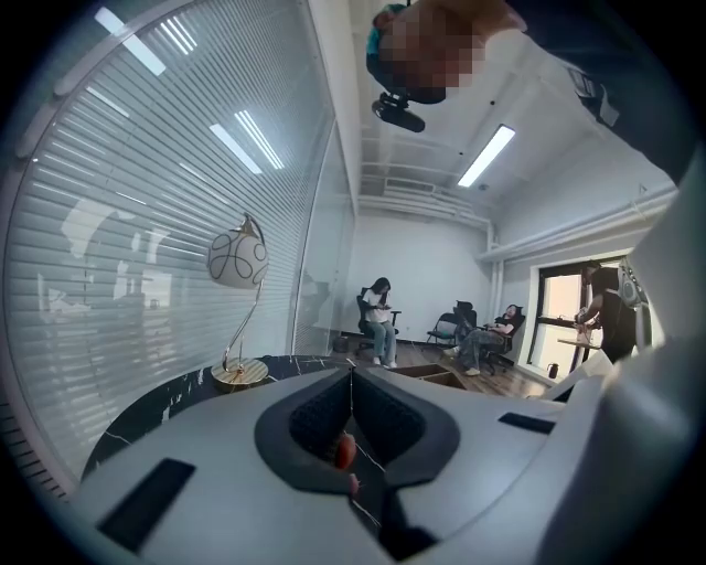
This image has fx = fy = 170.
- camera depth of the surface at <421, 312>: 3.3 m
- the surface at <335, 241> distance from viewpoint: 1.9 m
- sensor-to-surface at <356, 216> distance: 3.4 m
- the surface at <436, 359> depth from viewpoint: 2.6 m
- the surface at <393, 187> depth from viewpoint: 2.8 m
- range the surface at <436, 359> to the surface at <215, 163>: 3.4 m
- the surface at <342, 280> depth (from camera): 2.6 m
